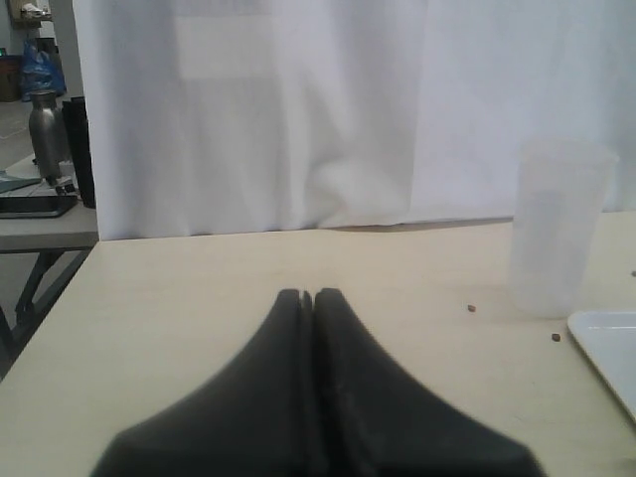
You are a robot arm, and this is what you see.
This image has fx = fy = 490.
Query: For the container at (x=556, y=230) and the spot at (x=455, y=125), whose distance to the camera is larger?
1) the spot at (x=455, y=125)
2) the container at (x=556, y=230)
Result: 1
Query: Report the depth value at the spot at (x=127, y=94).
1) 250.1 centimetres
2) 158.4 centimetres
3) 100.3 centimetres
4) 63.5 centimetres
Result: 4
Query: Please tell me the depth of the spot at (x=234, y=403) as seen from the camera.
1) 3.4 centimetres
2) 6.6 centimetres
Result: 2
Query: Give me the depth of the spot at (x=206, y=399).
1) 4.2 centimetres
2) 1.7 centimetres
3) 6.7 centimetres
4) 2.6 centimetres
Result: 3
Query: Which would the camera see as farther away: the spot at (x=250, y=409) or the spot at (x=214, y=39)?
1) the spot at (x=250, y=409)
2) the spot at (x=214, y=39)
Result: 2
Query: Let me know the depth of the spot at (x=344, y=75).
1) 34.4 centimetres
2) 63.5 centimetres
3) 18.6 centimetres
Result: 2
